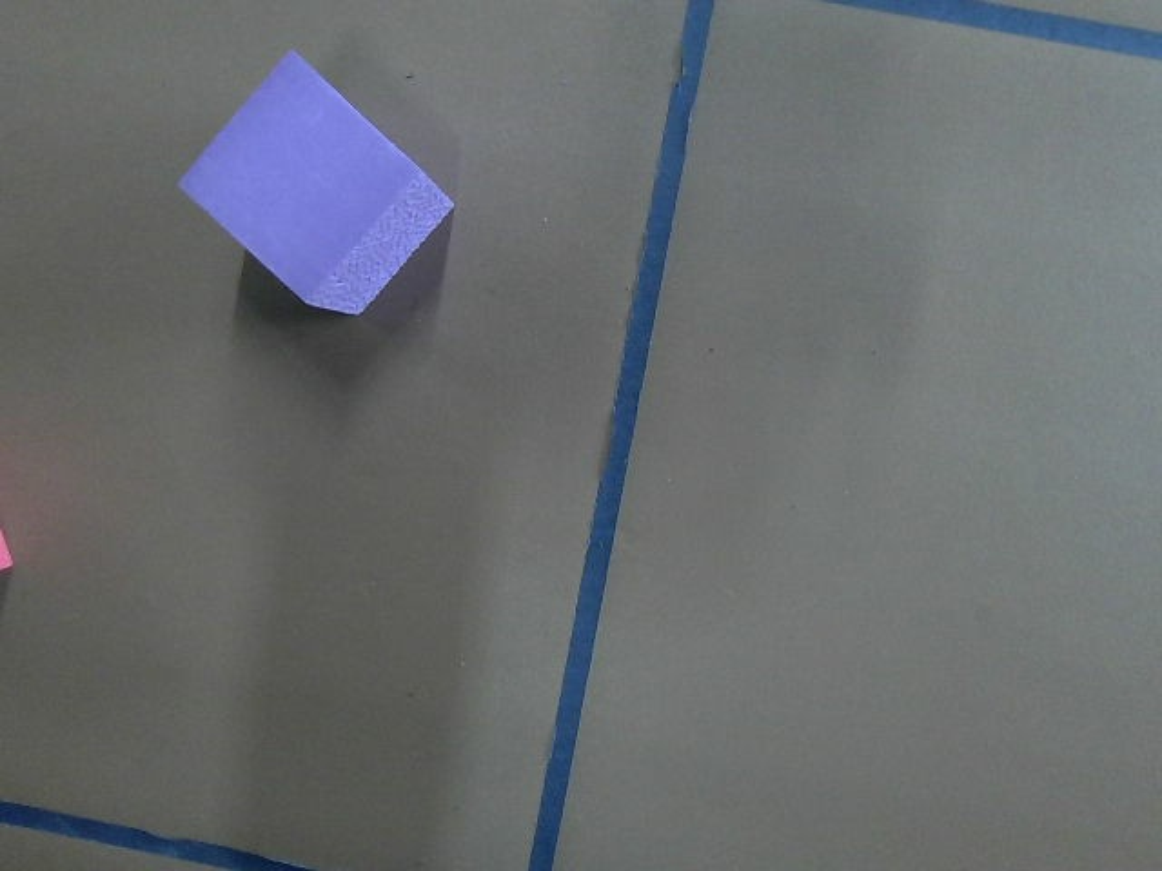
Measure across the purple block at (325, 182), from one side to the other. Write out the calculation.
True size: about 6.0 cm
Edges: (255, 258), (377, 127)
Size in pixels = sqrt((377 - 255)^2 + (258 - 127)^2) = 179 px
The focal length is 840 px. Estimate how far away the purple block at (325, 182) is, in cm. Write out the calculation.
Distance from the camera = focal length * true size / size in pixels = 840 * 6.0 / 179 = 28.2 cm
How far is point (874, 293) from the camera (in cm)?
33.4
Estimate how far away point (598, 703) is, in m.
0.349
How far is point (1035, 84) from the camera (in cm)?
32.7
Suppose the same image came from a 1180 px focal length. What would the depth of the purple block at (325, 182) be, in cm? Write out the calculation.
Distance from the camera = focal length * true size / size in pixels = 1180 * 6.0 / 179 = 39.6 cm
